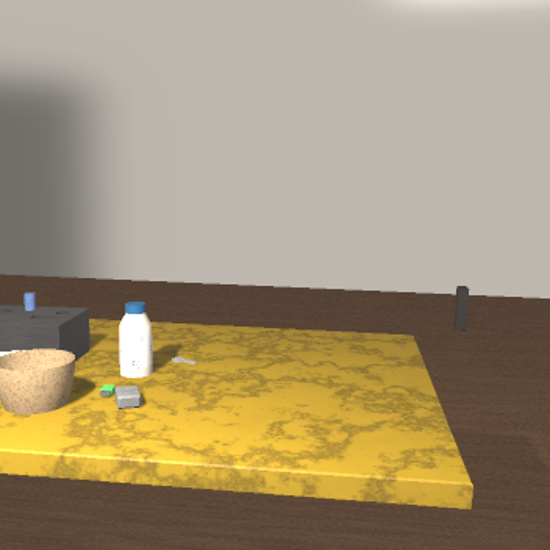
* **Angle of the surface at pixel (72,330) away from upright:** 1°
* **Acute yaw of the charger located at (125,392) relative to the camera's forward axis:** 18°
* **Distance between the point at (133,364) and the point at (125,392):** 12 cm
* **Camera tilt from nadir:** 81°
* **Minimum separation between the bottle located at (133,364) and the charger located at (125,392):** 7 cm
